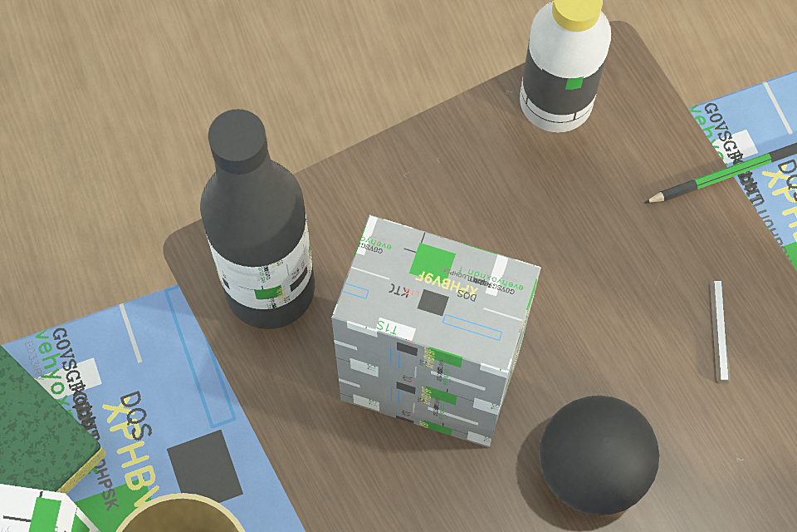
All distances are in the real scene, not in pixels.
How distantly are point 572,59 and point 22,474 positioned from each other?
0.43 metres

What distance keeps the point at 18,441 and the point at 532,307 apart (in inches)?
13.37

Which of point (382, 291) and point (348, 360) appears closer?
point (382, 291)

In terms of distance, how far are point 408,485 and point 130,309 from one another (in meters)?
0.22

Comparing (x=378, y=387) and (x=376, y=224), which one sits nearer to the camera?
(x=376, y=224)

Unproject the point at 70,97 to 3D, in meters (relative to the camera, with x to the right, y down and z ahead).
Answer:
(-0.447, -0.229, 2.094)

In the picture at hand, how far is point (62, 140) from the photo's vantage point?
6.794 feet

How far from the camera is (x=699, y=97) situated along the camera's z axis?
2098mm

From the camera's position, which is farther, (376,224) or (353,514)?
(353,514)

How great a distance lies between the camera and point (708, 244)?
103.1cm

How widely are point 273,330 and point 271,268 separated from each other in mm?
108

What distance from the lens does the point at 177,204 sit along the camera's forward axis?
2039 mm

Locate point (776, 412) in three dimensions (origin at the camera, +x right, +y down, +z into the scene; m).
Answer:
(0.243, 0.094, 0.990)

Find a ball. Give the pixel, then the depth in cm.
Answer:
[598,455], 90.6 cm

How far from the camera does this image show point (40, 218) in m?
2.03

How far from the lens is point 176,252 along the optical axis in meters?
1.03

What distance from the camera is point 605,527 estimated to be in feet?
3.16

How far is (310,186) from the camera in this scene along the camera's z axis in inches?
41.13
